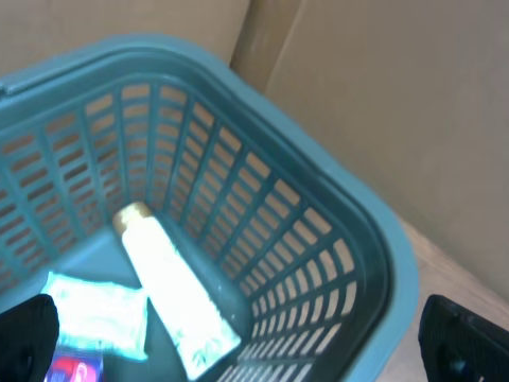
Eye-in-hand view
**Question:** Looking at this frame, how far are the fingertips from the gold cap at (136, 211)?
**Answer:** Something like 0.358 metres.

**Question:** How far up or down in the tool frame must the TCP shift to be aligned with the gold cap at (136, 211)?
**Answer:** The up/down offset of the gold cap at (136, 211) from the tool axis, in the end effector's frame, is 0.140 metres down.

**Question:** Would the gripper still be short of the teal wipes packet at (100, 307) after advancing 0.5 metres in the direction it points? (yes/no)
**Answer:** no

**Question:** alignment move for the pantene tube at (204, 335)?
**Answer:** Go 0.032 metres to the left and 0.248 metres down.

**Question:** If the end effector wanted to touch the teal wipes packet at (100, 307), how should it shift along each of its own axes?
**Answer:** In the end effector's own frame, reaching the teal wipes packet at (100, 307) takes a move of 0.148 metres to the left, 0.213 metres down and 0.218 metres forward.

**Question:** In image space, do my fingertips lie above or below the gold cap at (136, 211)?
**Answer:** The fingertips appear below the gold cap at (136, 211) in the picture.

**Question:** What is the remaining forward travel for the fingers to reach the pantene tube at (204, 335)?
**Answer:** Close to 0.210 metres.

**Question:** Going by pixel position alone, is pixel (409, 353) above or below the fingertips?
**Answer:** In the photo, pixel (409, 353) is below the fingertips.

